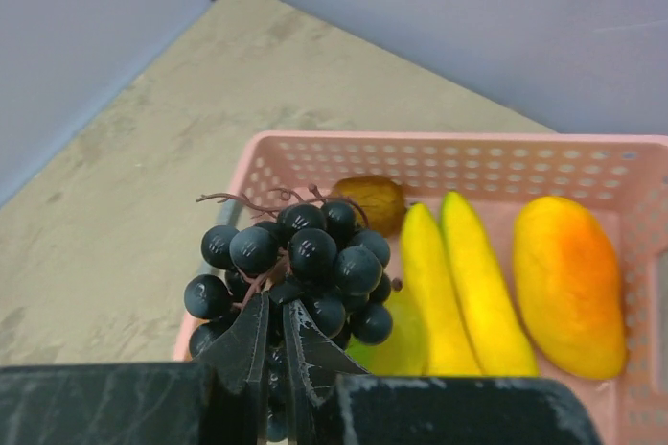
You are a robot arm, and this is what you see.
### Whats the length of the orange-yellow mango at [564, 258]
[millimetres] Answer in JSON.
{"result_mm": 114}

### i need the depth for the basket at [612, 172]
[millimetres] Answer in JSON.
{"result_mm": 272}

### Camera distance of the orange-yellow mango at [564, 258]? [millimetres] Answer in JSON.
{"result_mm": 258}

